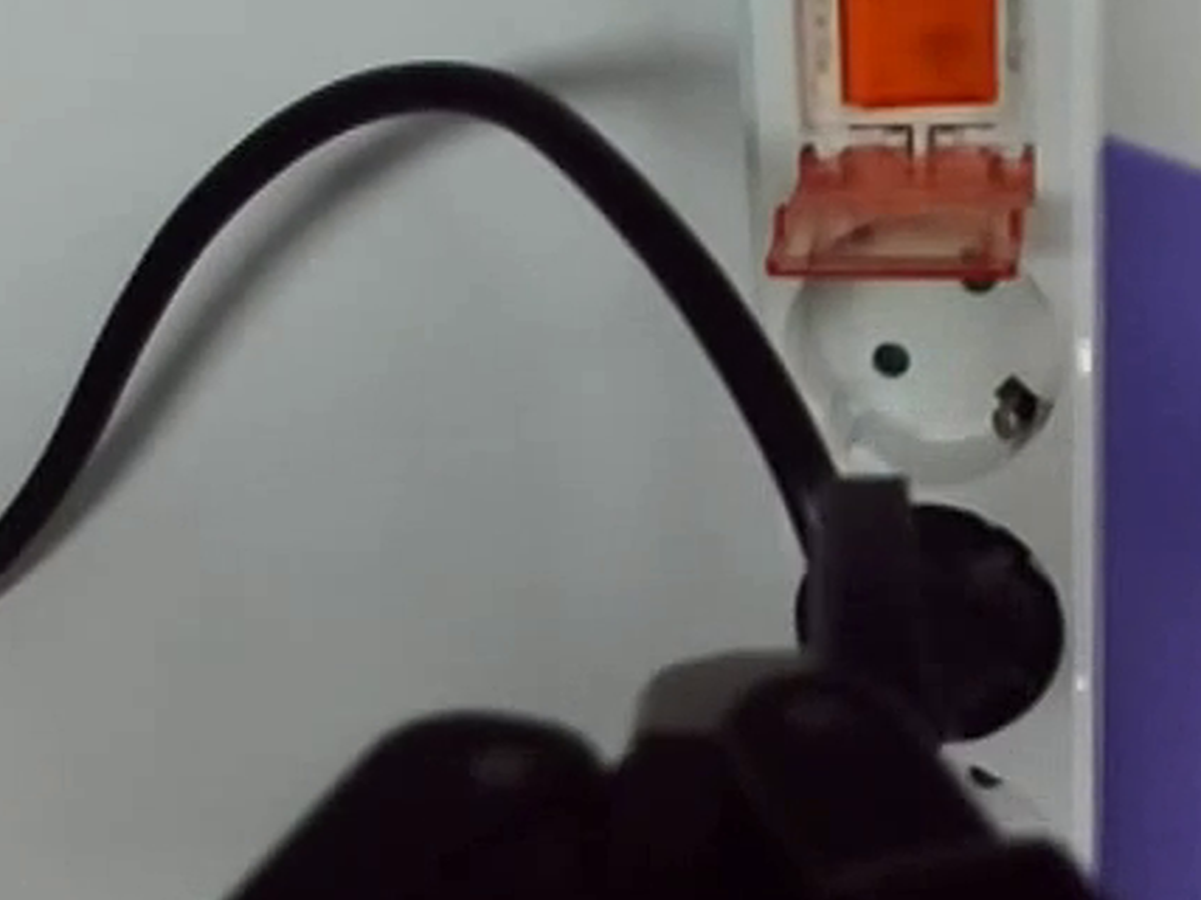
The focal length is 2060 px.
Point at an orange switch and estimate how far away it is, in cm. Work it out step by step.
Position in the image: (923, 9)
Opposite edges: (842, 33), (999, 33)
Apparent span = 999 - 842 = 157 px
Physical span ≈ 2.1 cm
Depth = focal length * physical span / apparent span = 2060 * 2.1 / 157 = 27.6 cm
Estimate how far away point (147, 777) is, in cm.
38.5
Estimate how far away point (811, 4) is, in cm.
27.8
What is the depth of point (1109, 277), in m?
0.327
